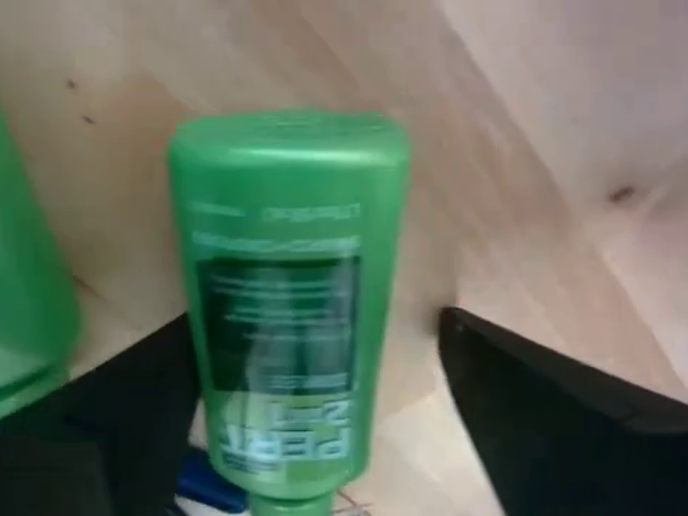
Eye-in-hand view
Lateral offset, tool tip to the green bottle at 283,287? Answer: left by 0.011 meters
